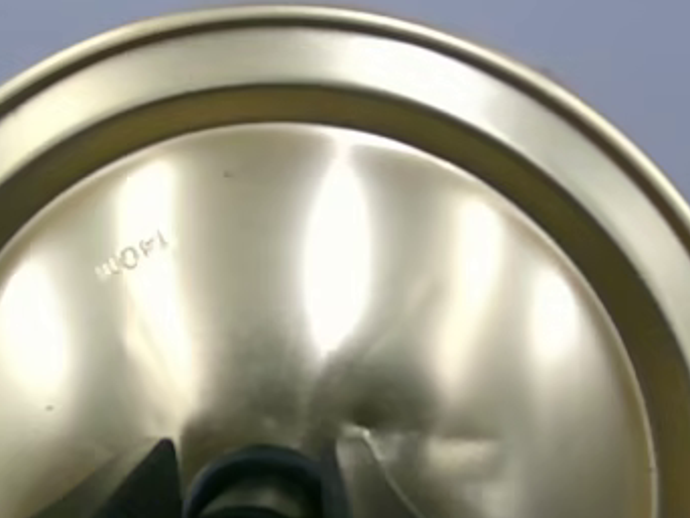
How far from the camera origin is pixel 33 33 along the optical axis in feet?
1.055

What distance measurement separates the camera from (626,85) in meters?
0.334

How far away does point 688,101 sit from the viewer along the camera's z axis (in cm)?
33.8

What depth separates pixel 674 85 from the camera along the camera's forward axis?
0.333 m

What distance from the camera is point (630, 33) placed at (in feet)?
1.042

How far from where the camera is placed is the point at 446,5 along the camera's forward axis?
12.20 inches
